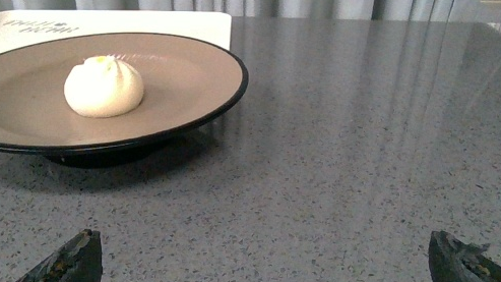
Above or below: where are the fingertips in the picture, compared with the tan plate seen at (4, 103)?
The fingertips appear below the tan plate seen at (4, 103) in the picture.
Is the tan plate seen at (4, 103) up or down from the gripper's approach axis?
You'd move down.
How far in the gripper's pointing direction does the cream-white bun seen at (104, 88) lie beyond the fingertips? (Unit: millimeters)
197 millimeters more.
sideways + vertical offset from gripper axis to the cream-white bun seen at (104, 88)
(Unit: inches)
Move 3.7 inches left and 1.4 inches down.
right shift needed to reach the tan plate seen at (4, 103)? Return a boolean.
False
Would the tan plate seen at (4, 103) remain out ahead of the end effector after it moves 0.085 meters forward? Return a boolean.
True
